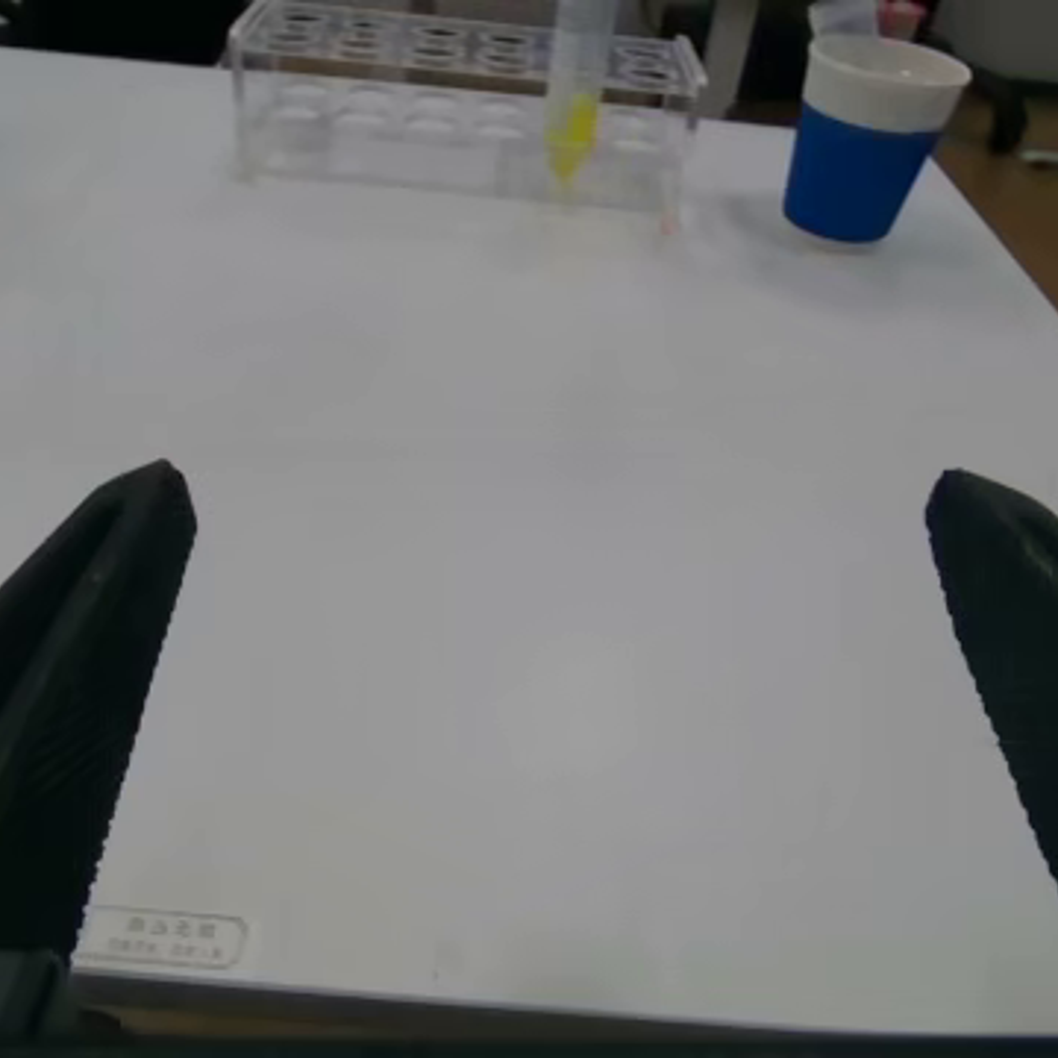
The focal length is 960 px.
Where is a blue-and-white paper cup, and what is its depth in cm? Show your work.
Location: (886, 86)
Opposite edges: (800, 128), (930, 152)
Size in the image = √((930 − 800)² + (152 − 128)²) = 132 px
Physical size ≈ 6.4 cm
Depth = focal length × physical size / size in the image = 960 × 6.4 / 132 = 46.5 cm
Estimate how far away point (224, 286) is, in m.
0.43
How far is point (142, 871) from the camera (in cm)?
23.0
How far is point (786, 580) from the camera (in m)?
0.33
